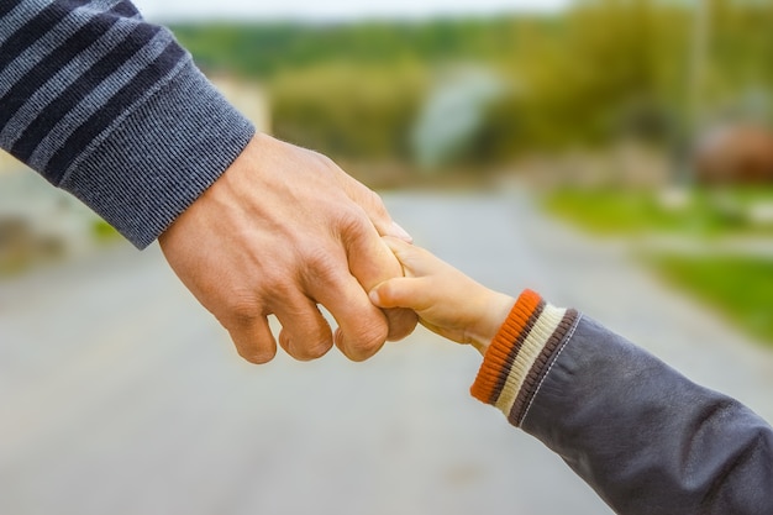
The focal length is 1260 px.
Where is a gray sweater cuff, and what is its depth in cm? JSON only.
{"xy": [161, 156], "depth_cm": 64.9}
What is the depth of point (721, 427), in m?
0.632
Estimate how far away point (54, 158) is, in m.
0.645
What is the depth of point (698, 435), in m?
0.631
